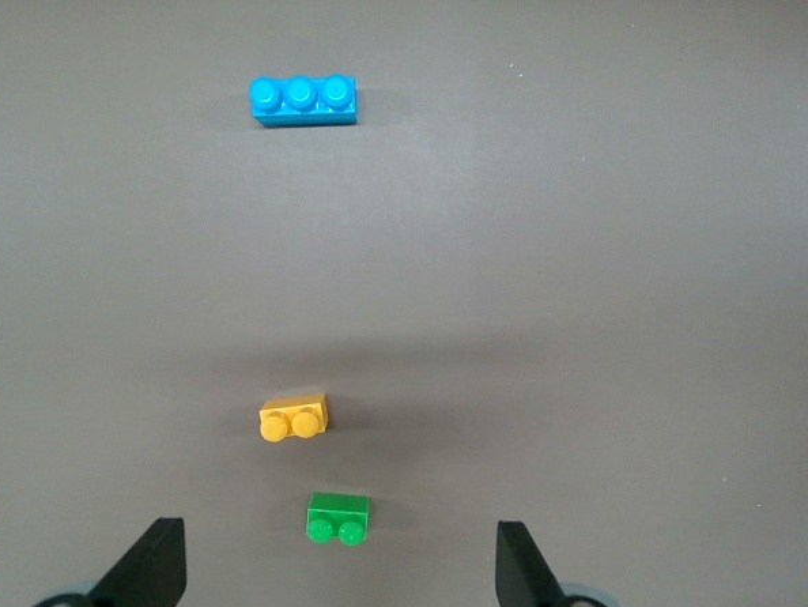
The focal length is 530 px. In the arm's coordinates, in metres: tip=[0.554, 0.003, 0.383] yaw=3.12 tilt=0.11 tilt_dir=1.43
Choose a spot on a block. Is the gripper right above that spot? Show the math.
Block: at (301, 101)
Going straight down, the gripper lands at: (371, 318)
Gap right in the image ≈ -0.055 m
Gap up in the image ≈ 0.201 m
Image right, in the arm's axes = (cos(yaw), sin(yaw)) = (cos(3.12), sin(3.12)) = (-1.000, 0.022)
Image up, in the arm's axes = (-sin(yaw), cos(yaw)) = (-0.022, -1.000)
Move = gap right × image right + gap up × image up = -0.055 × (-1.000, 0.022) + 0.201 × (-0.022, -1.000) = (0.051, -0.202) m
Goal = tip + move = (0.554, 0.003) + (0.051, -0.202) = (0.605, -0.199) m
Length of the move = √(0.051² + (-0.202)²) = 0.208 m
Lined up (within 0.02 m)? 0.208 ≥ 0.02, so no
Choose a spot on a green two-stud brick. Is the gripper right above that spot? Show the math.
Green two-stud brick: at (335, 516)
Going straight down, the gripper lands at: (371, 318)
Gap right in the image ≈ -0.041 m
Gap up in the image ≈ -0.198 m
Image right, in the arm's axes = (cos(yaw), sin(yaw)) = (cos(3.12), sin(3.12)) = (-1.000, 0.022)
Image up, in the arm's axes = (-sin(yaw), cos(yaw)) = (-0.022, -1.000)
Move = gap right × image right + gap up × image up = -0.041 × (-1.000, 0.022) + (-0.198) × (-0.022, -1.000) = (0.045, 0.197) m
Goal = tip + move = (0.554, 0.003) + (0.045, 0.197) = (0.599, 0.200) m
Length of the move = √(0.045² + 0.197²) = 0.202 m
Lined up (within 0.02 m)? 0.202 ≥ 0.02, so no
